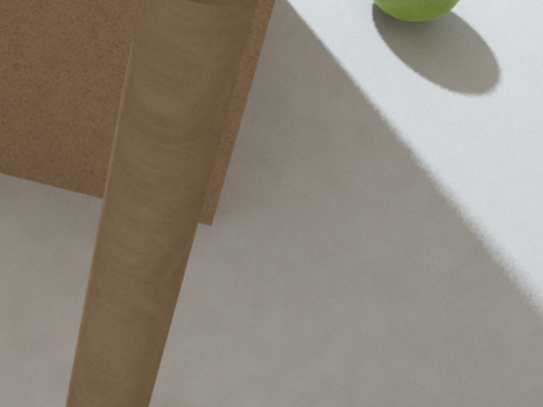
i need the depth for the spot at (90, 60)
I need it in mm.
Answer: 515 mm
depth check: the spot at (162, 220) vs the spot at (477, 23), which is farther
Answer: The spot at (477, 23)
Is it the case that the spot at (173, 322) is closer to the camera than the spot at (147, 247)? True or false?
Answer: False
